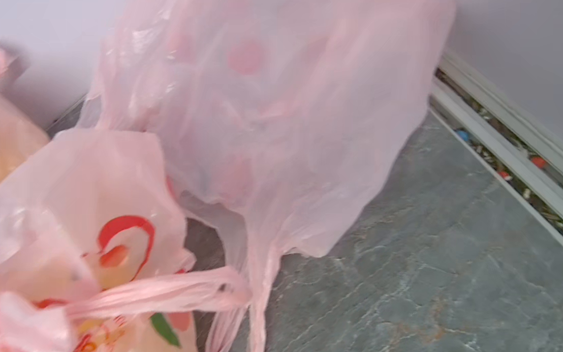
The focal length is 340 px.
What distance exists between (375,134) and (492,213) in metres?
0.099

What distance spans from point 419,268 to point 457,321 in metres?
0.040

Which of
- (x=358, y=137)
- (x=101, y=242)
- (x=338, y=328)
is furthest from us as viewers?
(x=358, y=137)

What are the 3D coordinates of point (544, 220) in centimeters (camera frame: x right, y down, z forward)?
(18.0, 3.1, 25.4)

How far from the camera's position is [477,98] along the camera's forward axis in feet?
1.025

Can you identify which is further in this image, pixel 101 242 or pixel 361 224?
pixel 361 224

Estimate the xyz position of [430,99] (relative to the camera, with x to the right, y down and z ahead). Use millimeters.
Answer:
(126, -58, 319)

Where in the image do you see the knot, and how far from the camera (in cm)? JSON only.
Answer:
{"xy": [4, 327], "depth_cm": 15.7}

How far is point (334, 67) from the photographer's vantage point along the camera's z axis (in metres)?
0.335

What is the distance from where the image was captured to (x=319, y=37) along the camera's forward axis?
35.9cm

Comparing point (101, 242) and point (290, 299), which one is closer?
point (101, 242)

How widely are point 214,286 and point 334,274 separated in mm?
115

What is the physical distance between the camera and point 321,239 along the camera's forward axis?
0.251m

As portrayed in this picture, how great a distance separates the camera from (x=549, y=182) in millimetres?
265

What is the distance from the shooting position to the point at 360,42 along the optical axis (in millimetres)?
329

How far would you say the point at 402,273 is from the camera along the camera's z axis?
26.2 centimetres

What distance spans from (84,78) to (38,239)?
374 mm

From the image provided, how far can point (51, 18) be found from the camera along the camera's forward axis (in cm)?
41.9
